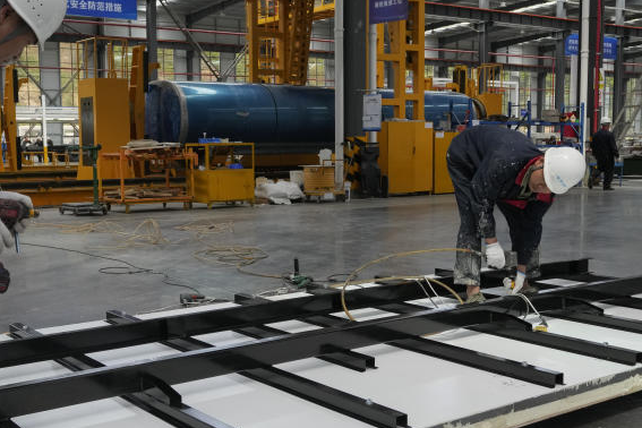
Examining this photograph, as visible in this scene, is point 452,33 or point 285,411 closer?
point 285,411

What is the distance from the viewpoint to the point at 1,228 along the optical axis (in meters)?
1.90

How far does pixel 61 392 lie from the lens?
265cm

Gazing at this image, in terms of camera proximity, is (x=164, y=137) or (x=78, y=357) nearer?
(x=78, y=357)

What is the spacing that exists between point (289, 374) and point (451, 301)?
1.79m

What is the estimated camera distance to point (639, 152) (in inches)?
1119

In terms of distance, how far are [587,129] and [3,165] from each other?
42.9 feet

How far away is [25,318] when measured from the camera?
15.9ft

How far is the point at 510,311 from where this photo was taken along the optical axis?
154 inches

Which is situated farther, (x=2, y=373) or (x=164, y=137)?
(x=164, y=137)

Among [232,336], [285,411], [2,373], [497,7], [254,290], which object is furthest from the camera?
[497,7]

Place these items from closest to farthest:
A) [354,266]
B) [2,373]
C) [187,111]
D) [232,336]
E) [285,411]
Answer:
[285,411] → [2,373] → [232,336] → [354,266] → [187,111]

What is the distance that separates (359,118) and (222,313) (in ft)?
37.2

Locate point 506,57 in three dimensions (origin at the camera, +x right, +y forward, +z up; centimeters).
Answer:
(925, 3796, 780)

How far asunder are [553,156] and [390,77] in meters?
20.7

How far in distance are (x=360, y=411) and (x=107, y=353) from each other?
1.55m

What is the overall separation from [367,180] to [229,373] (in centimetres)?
1229

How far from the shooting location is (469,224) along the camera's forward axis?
4722 millimetres

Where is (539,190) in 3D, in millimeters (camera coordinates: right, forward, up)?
(1235, 4282, 130)

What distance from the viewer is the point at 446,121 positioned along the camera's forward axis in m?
18.3

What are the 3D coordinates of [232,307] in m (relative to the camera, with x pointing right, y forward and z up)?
(-0.46, 3.91, -0.49)

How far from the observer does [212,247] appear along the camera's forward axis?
8057 mm

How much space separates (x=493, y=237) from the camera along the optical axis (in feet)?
14.8
